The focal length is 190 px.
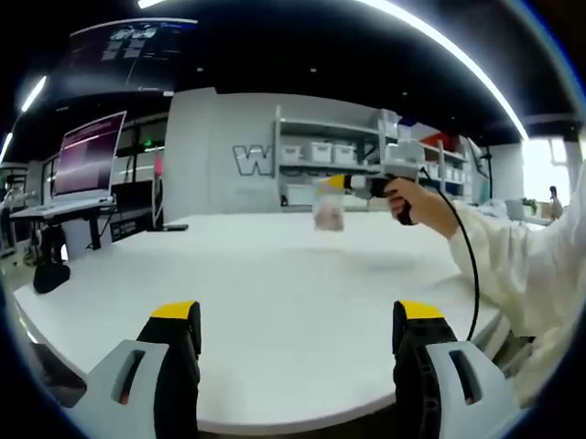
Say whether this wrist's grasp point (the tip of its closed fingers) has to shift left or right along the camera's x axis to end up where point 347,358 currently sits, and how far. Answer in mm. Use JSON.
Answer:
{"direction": "right", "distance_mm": 43}

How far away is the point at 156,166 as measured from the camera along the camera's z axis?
2.122 metres

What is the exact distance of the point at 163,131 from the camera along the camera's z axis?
272.3 centimetres

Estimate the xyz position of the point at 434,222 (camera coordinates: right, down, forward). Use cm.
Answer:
(22.4, 0.6, 25.6)

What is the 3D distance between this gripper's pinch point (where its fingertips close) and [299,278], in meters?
0.167

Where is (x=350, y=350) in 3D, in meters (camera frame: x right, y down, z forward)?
(0.045, 0.110, 0.131)

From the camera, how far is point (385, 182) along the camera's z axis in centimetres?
30.9

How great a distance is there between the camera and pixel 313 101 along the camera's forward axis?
9.521 ft

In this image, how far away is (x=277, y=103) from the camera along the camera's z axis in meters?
2.785

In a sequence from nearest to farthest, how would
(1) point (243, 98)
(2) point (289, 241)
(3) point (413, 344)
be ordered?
(3) point (413, 344)
(2) point (289, 241)
(1) point (243, 98)

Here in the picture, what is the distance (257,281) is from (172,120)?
3144mm

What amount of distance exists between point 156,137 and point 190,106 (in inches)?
42.98

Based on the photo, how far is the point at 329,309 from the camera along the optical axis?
7.87 inches

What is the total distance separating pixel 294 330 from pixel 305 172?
116.70 inches

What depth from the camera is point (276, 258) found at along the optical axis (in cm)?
38.0

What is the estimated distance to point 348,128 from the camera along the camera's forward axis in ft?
8.032

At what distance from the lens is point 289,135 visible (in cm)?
279.9

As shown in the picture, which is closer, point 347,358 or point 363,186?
point 347,358

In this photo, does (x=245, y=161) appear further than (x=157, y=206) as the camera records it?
Yes

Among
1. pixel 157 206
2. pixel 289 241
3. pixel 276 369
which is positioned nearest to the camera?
pixel 276 369

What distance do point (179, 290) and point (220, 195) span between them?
2728mm

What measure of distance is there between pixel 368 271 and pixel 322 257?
0.351 feet

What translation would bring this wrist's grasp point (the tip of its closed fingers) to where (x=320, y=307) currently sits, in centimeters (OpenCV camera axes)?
(3.0, 5.1, 8.0)

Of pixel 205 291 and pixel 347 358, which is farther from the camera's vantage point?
pixel 205 291

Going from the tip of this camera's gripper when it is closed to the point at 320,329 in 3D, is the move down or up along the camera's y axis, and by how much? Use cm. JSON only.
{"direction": "down", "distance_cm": 5.6}

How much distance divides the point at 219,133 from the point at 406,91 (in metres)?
3.278

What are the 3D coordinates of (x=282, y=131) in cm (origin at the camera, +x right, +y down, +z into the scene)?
(-19.8, -127.7, 262.0)
